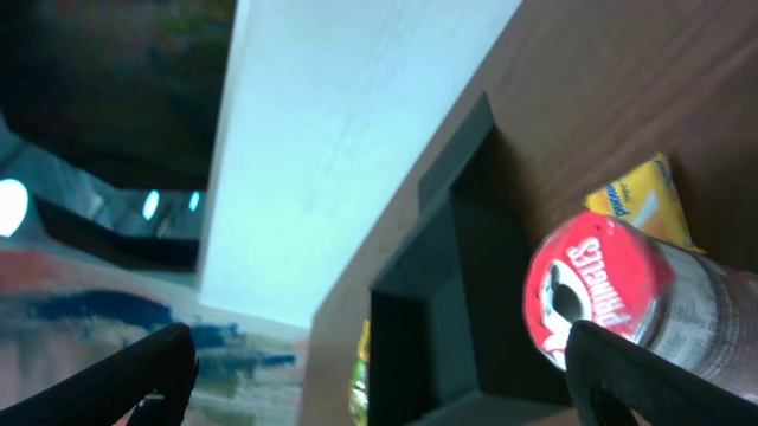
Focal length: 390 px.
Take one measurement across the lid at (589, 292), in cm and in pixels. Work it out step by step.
Actual size ≈ 6.9 cm
Opposite edges: (553, 362), (625, 226)
Apparent size = √((625 - 553)² + (362 - 226)²) = 154 px
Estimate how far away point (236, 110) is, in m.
0.72
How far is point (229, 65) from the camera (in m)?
0.65
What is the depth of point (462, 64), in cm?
59.9
